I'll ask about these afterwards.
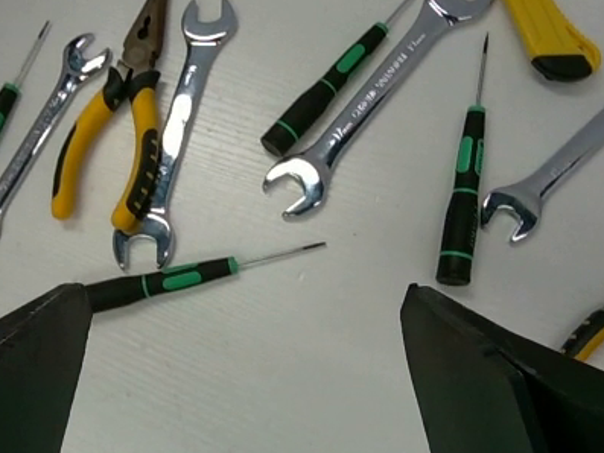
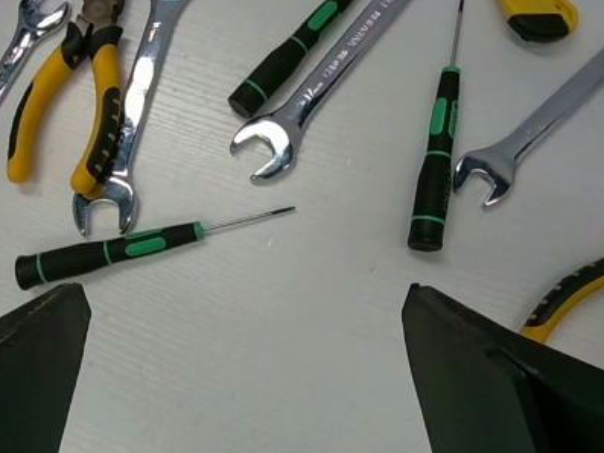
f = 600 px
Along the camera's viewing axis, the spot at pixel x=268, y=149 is 31.7 cm out.
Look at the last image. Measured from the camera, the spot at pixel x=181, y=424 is 29.2 cm away.
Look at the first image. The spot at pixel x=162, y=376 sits 31.3 cm from the camera.
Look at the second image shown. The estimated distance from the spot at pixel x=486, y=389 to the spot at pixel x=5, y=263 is 27.8 cm.
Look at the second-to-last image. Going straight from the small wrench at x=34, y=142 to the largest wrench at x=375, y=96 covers 20.1 cm.
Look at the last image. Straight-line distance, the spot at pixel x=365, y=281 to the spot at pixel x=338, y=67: 11.5 cm.
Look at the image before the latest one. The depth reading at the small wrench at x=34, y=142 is 34.4 cm.
